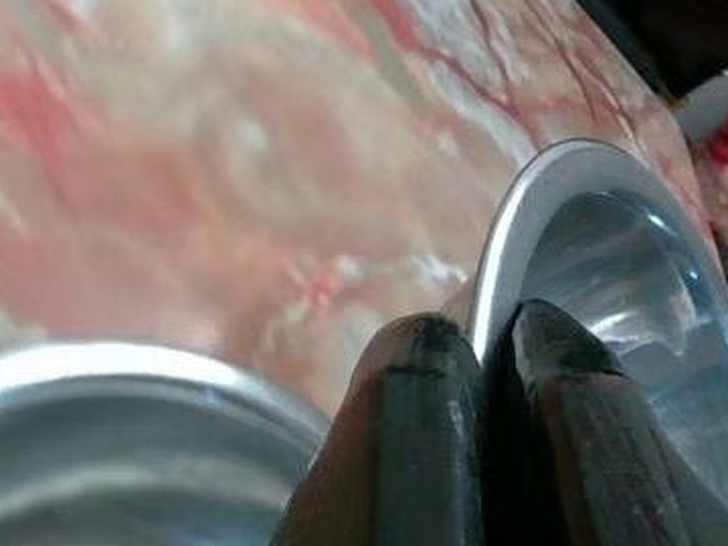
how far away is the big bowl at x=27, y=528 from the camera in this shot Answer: 0.163 m
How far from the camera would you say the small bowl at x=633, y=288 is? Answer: 0.172 m
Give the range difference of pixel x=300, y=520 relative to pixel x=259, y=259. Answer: -0.222 m
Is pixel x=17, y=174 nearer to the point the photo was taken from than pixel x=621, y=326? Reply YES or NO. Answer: NO
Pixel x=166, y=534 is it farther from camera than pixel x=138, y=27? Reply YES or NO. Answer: NO
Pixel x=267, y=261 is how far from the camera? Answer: 0.291 m
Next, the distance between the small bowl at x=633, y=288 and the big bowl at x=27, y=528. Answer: 0.132 m
